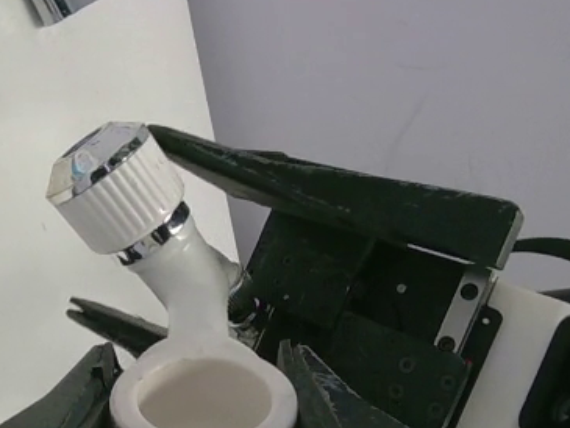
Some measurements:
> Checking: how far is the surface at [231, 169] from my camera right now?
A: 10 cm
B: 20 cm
B: 20 cm
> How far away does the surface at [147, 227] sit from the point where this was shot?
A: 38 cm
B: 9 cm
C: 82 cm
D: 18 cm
D: 18 cm
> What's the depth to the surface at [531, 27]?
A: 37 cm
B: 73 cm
B: 73 cm
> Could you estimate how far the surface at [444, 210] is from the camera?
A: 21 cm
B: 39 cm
A: 21 cm
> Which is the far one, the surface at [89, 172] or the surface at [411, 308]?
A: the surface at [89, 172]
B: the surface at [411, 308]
B: the surface at [411, 308]
